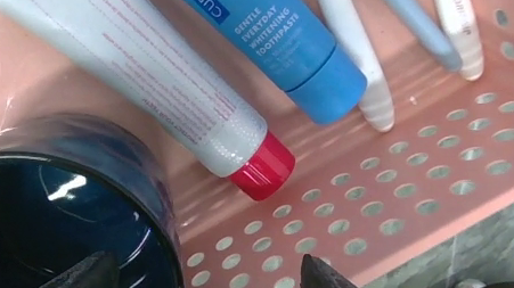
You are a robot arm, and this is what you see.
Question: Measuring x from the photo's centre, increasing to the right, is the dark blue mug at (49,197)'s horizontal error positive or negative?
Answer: negative

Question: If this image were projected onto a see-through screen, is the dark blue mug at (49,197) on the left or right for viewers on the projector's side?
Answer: left

